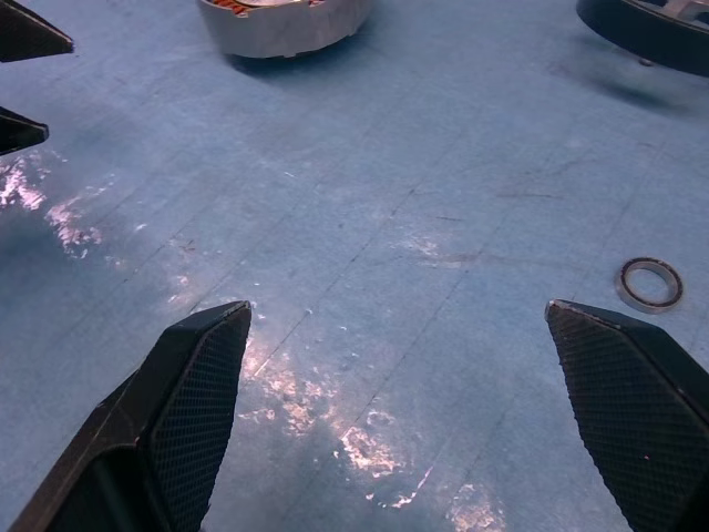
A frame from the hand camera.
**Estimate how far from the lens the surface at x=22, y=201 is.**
roughly 20.5 cm

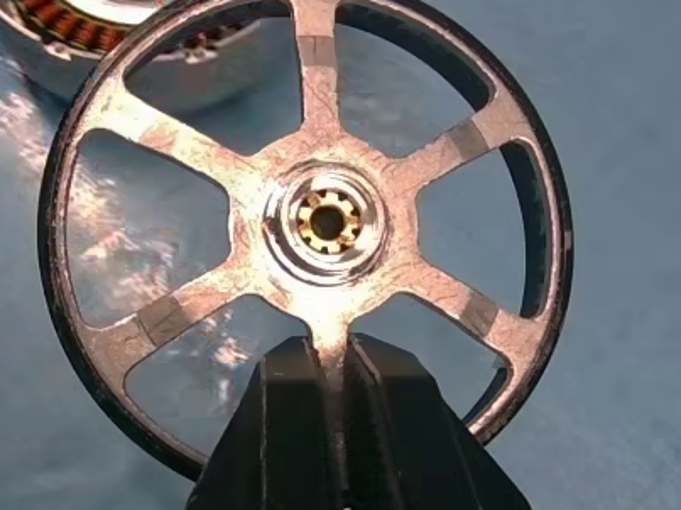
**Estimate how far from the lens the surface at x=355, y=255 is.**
roughly 10.0 cm

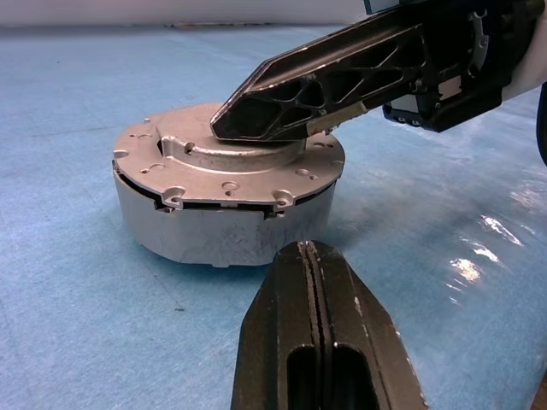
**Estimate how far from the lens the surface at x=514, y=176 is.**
roughly 22.8 cm

